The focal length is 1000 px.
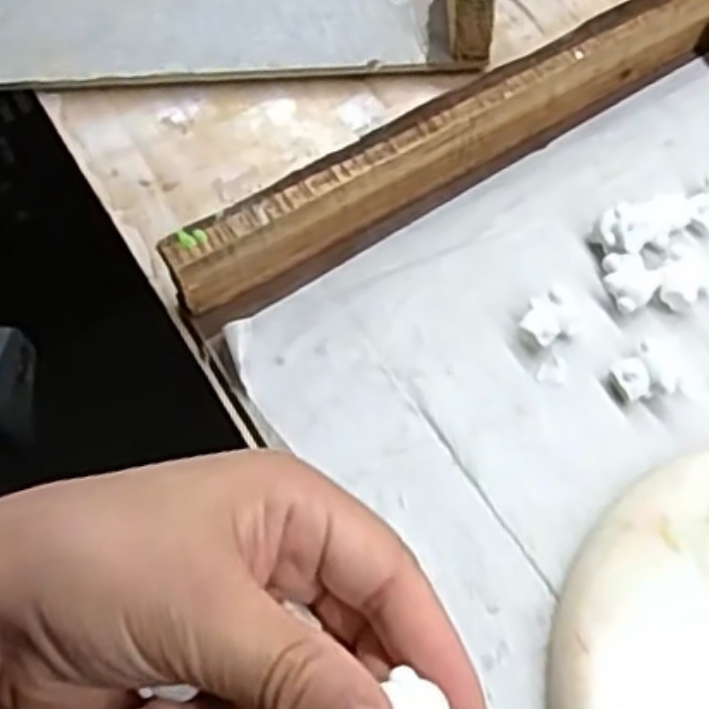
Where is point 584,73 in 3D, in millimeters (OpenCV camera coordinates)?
(96, -117, 396)

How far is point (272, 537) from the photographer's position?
10.32 inches

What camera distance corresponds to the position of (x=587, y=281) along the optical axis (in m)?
0.385

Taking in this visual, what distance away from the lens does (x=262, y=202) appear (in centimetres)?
36.2

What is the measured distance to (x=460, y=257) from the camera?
0.394 metres

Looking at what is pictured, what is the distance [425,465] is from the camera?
0.362m

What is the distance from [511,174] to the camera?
40.9 cm

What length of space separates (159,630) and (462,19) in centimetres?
27.3

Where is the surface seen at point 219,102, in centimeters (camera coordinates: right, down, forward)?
(-5.9, -11.2, 43.7)

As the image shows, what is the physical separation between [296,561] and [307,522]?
1.1 centimetres

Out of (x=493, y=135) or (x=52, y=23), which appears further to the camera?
(x=52, y=23)

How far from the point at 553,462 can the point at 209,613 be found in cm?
15.8

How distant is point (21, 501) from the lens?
0.882 ft

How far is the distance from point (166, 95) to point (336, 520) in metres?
0.245

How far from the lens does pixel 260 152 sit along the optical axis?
0.427m

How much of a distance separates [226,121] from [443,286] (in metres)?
0.126

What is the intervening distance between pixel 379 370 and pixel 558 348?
0.067 m

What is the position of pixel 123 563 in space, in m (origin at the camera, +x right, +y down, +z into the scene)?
(-0.053, 0.047, 0.249)

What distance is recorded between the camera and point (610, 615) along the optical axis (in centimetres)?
32.1

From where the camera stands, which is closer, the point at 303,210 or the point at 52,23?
the point at 303,210
